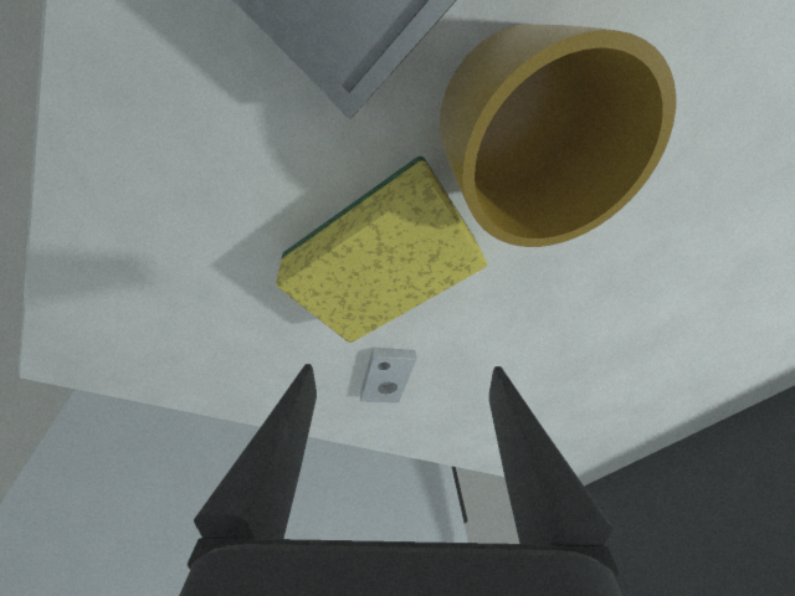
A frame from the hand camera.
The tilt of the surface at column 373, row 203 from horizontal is 90 degrees.
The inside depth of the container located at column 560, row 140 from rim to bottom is 2.1 in.
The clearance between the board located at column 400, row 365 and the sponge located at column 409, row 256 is 1.7 in.
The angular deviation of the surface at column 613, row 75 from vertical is 3 degrees.
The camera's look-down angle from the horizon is 48 degrees.
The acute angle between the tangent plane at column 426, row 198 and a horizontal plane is 0 degrees.
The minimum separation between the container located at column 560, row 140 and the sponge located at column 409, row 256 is 0.3 in.
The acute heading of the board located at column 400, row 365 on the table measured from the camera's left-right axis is 77 degrees.
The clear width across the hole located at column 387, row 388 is 0.7 in.
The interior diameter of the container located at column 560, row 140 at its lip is 2.8 in.
